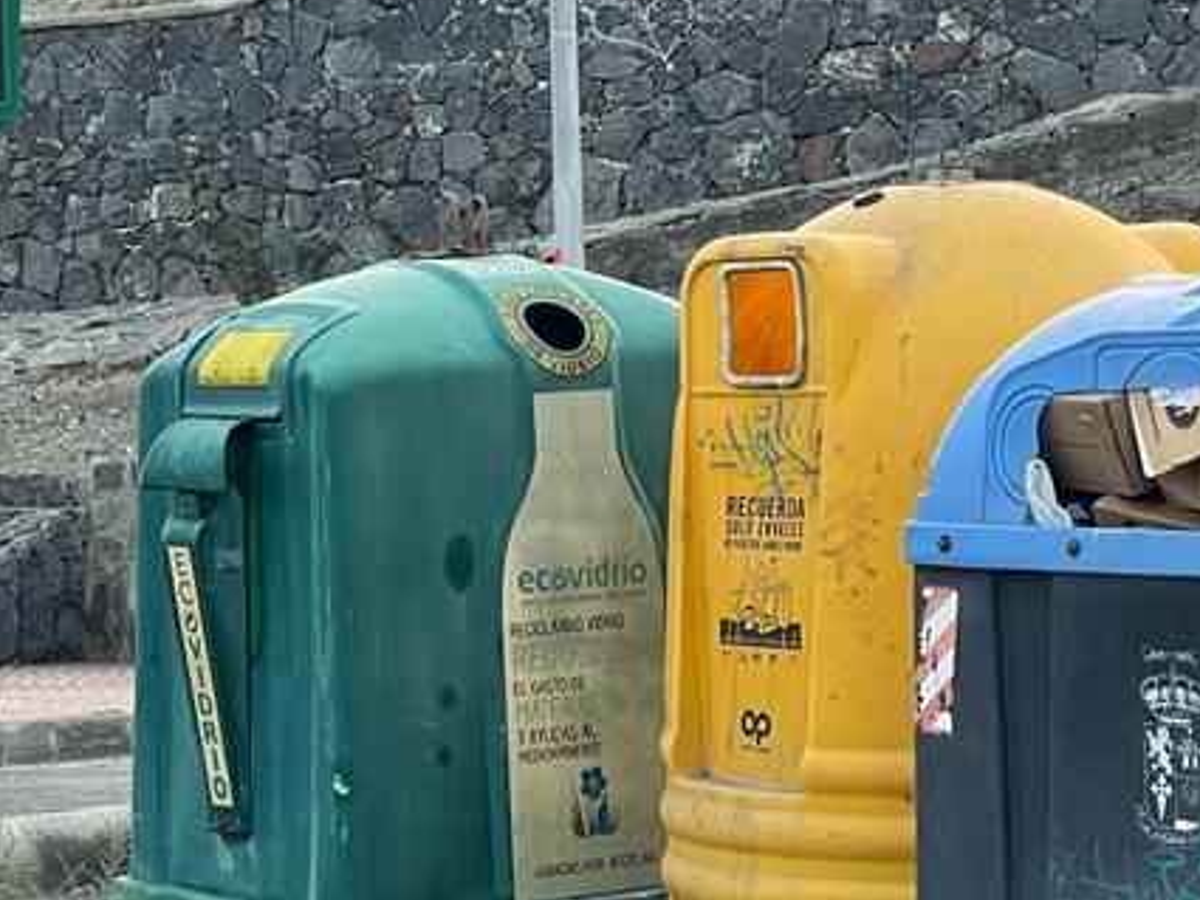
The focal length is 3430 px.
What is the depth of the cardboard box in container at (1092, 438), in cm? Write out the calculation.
Endpoints: (1039, 444), (1137, 444)
Real size ≈ 19.1 cm
Size in the image = 1137 - 1039 = 98 px
Depth = focal length · real size / size in the image = 3430 · 19.1 / 98 = 668.5 cm
